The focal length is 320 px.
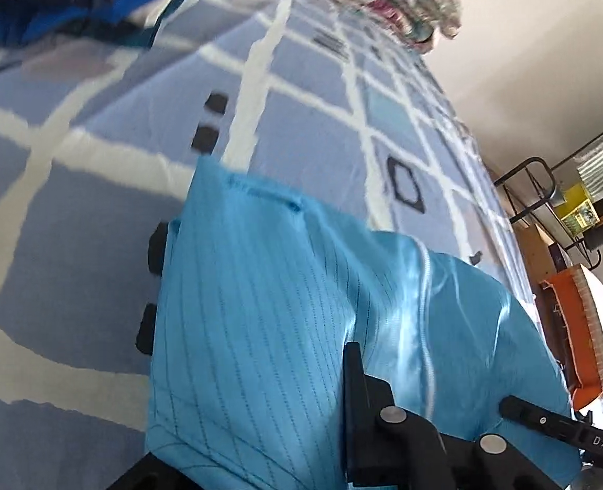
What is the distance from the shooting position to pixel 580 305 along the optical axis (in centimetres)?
115.0

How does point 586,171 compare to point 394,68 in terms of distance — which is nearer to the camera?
point 394,68

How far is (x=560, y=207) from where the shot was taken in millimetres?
1644

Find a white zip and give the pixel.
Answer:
[423, 323]

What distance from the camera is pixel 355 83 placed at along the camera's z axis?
0.456m

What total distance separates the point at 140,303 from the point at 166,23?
32.4 centimetres

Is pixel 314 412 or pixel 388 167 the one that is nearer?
pixel 314 412

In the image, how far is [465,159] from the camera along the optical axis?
1.889ft

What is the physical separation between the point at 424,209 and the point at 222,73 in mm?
270

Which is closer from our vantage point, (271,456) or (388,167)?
(271,456)

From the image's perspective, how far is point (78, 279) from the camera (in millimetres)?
142

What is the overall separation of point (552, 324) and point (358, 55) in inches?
62.46

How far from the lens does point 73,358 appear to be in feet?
0.400

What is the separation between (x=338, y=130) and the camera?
347 mm

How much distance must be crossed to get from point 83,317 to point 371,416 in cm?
14.3

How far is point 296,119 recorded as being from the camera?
0.314m

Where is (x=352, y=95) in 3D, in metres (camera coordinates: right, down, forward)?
(0.067, -0.213, 0.423)

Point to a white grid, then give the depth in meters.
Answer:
(72,159), 0.168 meters

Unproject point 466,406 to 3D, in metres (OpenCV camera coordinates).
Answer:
(0.096, 0.095, 0.157)
